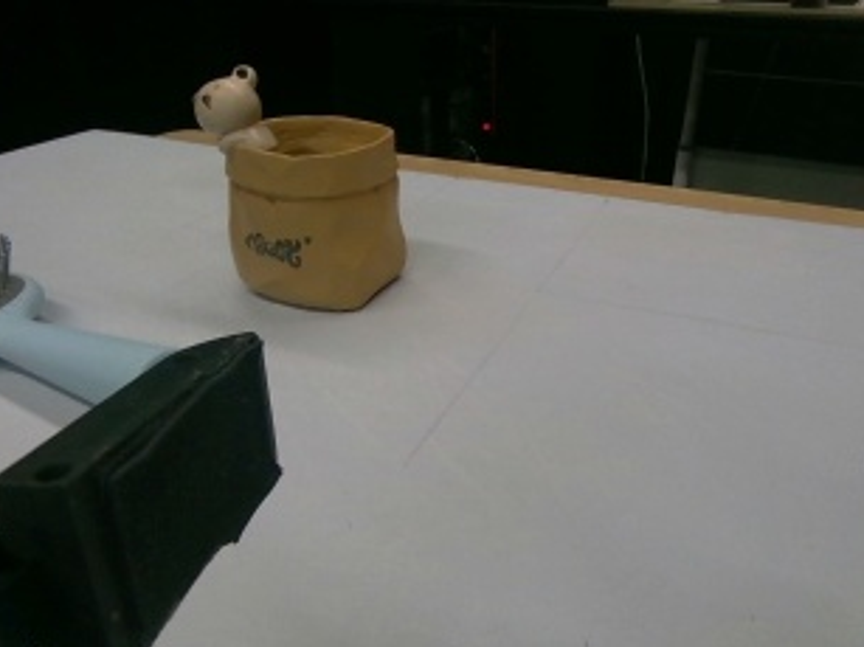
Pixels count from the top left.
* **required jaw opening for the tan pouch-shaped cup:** 7.8 centimetres
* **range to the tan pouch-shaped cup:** 26.8 centimetres
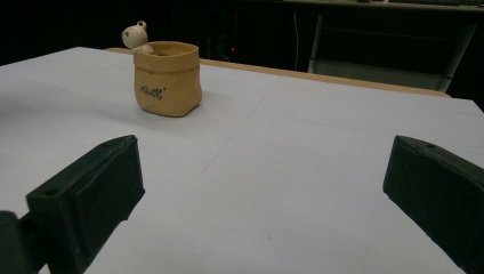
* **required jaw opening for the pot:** 7.7 centimetres
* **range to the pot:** 28.2 centimetres
